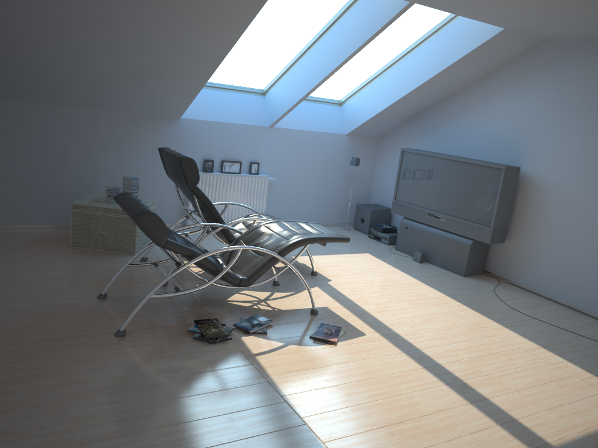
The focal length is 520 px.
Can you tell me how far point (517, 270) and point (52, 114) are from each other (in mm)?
5923

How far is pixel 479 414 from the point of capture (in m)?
3.40

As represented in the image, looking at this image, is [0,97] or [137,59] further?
[0,97]

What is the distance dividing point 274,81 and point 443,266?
11.4 feet

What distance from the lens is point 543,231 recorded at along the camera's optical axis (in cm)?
609

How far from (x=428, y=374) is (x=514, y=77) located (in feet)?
13.9

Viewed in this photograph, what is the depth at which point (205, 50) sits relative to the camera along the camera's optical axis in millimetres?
5380

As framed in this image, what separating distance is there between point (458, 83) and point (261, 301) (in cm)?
416

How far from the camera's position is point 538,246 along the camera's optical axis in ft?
20.2

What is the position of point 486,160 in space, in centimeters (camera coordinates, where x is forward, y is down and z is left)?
(678, -84, -245)

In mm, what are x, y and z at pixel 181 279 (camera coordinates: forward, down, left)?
(5201, 560, 1182)

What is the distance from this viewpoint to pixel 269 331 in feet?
14.0

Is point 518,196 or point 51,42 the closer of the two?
point 51,42

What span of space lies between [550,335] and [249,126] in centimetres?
468

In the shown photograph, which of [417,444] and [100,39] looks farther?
[100,39]

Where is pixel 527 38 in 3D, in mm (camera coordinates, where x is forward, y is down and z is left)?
(6003, -2149, -2643)

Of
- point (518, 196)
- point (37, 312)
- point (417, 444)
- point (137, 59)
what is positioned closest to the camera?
point (417, 444)

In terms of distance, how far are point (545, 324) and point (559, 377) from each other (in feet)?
4.08

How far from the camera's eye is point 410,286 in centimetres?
589

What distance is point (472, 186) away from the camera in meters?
6.44

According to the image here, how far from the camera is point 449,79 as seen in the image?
6.80m

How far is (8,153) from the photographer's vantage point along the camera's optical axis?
19.7ft

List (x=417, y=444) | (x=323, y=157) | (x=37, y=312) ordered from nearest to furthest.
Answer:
1. (x=417, y=444)
2. (x=37, y=312)
3. (x=323, y=157)
